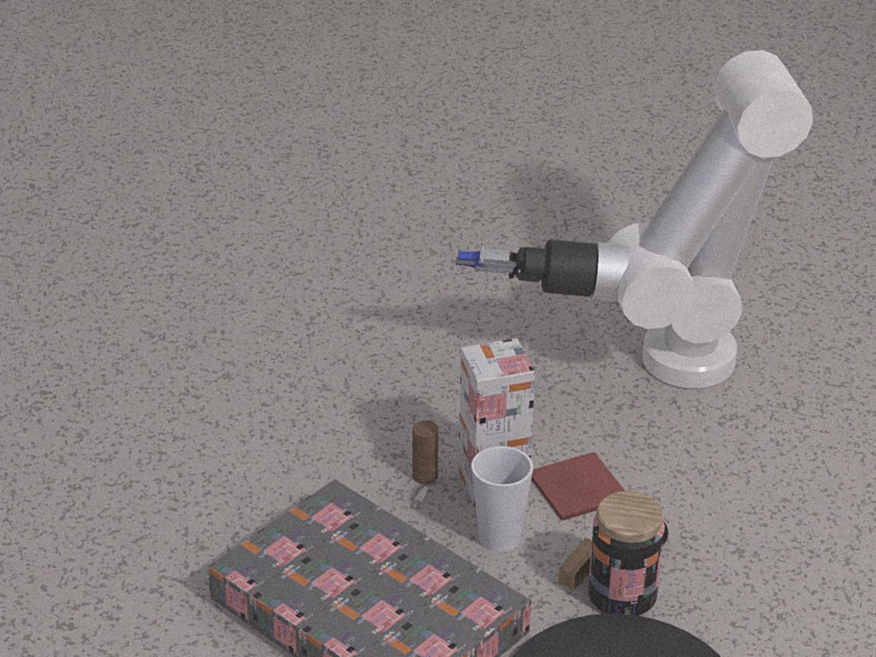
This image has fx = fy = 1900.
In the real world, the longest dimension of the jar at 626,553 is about 0.5 ft.
